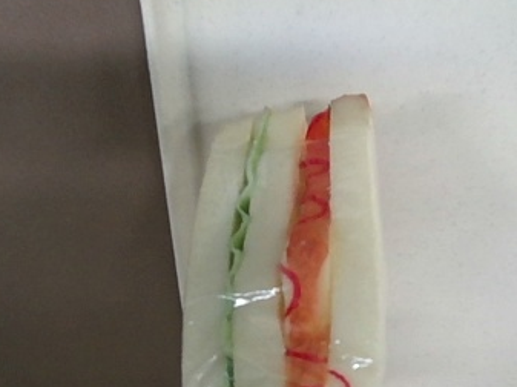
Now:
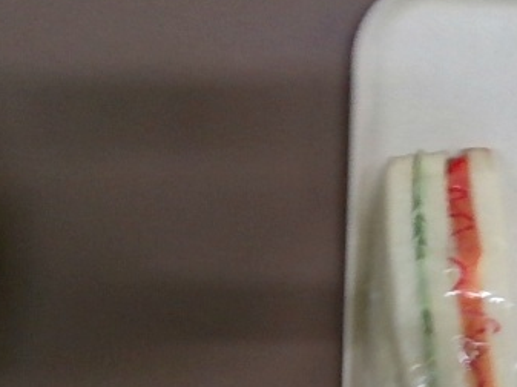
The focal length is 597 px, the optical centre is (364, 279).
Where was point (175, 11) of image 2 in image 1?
out of view
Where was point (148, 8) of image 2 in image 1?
out of view
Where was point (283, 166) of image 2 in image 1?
[80, 145]
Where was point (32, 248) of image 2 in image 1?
out of view
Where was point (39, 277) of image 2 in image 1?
out of view
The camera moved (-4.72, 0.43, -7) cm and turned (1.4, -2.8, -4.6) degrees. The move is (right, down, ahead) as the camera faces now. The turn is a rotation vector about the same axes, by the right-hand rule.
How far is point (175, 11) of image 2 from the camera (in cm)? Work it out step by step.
Same point in image 1: out of view, so can't triangulate
Depth: about 25.9 cm
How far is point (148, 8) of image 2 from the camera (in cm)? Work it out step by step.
Same point in image 1: out of view, so can't triangulate
Depth: about 25.8 cm
